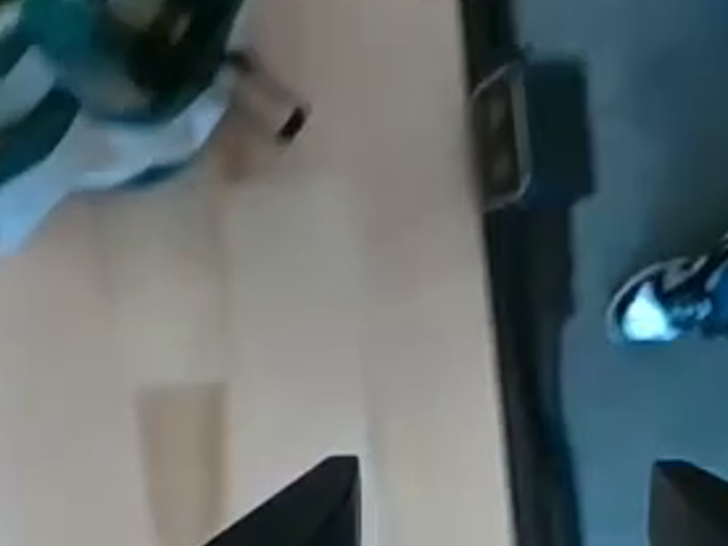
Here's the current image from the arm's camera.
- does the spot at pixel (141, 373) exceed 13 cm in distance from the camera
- Yes
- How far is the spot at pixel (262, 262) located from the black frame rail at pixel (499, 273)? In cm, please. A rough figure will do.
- ~9 cm
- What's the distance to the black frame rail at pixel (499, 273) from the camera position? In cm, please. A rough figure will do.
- The black frame rail at pixel (499, 273) sits about 33 cm away.
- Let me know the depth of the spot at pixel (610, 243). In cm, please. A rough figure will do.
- Around 125 cm.
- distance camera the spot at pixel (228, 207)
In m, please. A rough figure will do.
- 0.32 m, roughly.
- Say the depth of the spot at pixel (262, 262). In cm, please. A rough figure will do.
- The depth is 32 cm.
